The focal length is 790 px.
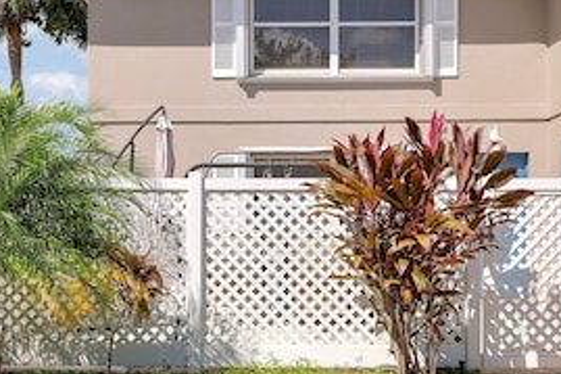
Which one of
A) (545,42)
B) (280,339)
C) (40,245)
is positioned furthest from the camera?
(545,42)

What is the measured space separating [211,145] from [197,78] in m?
1.01

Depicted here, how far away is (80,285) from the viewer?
6.17m

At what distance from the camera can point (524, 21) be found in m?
11.4

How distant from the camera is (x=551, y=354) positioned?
23.5ft

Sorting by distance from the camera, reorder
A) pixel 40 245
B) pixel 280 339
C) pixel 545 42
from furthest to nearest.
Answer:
pixel 545 42, pixel 280 339, pixel 40 245

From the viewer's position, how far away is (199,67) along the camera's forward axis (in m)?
11.7

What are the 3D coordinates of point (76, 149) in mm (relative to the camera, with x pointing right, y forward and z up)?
(-1682, 6628, 311)

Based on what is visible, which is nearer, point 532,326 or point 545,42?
point 532,326

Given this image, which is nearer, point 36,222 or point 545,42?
point 36,222

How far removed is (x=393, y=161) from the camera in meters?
6.32

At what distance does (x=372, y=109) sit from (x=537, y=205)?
4.51m

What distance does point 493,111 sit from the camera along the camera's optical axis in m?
11.3

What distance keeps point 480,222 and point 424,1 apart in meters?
5.70

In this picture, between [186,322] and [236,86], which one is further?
[236,86]

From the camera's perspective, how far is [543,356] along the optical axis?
716cm

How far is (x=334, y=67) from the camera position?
37.9 feet

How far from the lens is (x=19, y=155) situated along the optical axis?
6278 mm

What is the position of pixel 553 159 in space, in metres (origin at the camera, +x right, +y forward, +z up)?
(3.89, 11.05, 0.39)

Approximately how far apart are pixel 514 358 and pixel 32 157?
4555 mm

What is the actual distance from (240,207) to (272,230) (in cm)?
36

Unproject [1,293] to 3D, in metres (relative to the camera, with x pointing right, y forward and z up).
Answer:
(-2.53, 7.30, -0.96)

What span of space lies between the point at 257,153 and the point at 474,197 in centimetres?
547
